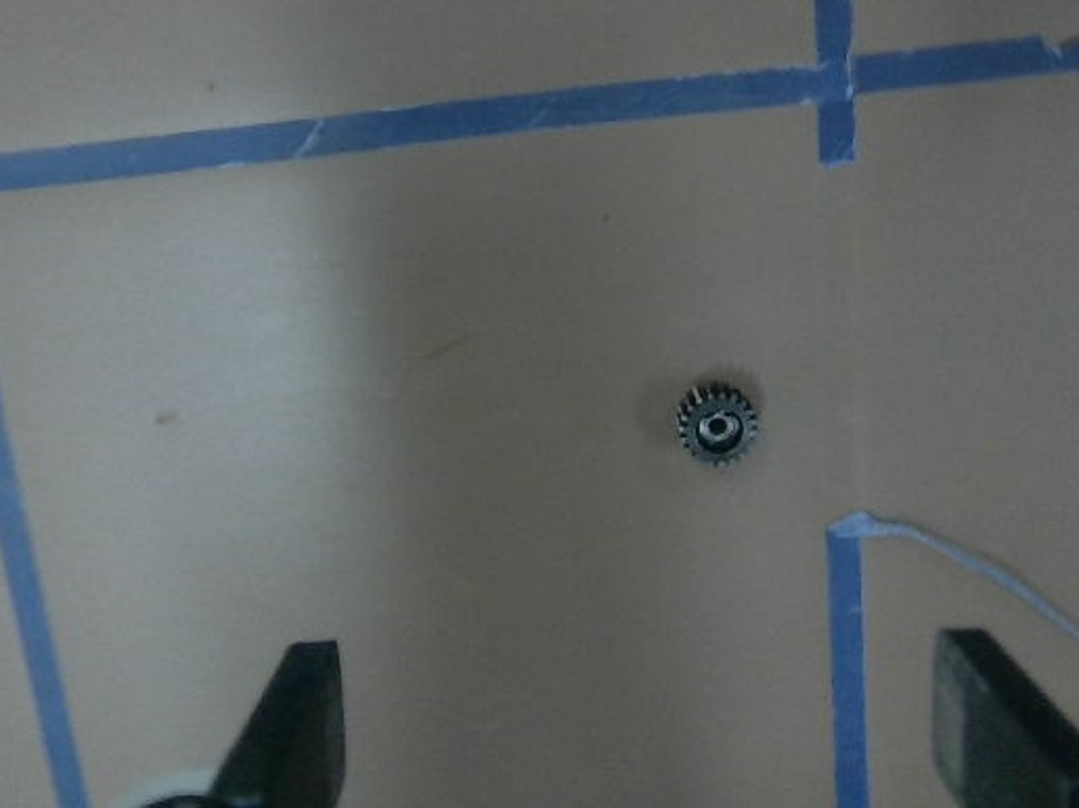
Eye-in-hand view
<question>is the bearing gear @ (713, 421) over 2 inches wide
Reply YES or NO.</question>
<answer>NO</answer>
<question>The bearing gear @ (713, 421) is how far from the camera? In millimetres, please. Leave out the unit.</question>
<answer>271</answer>
